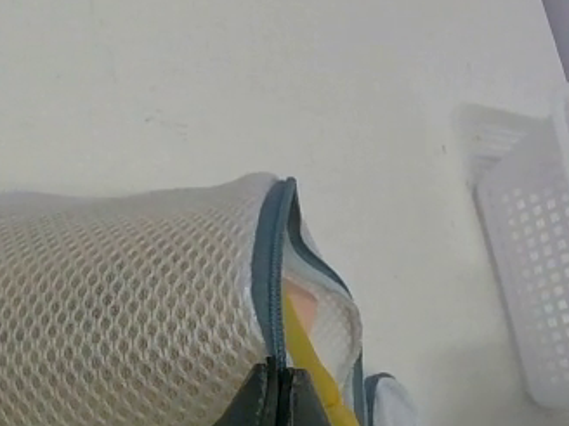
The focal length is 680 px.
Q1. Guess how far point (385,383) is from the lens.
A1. Somewhere near 414 millimeters.

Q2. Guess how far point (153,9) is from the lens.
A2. Somewhere near 412 millimeters.

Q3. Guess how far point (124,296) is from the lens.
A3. Somewhere near 161 millimeters.

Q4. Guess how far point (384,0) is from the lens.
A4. Somewhere near 583 millimeters.

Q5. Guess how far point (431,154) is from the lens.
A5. Somewhere near 549 millimeters.

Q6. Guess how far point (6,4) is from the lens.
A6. Somewhere near 350 millimeters.

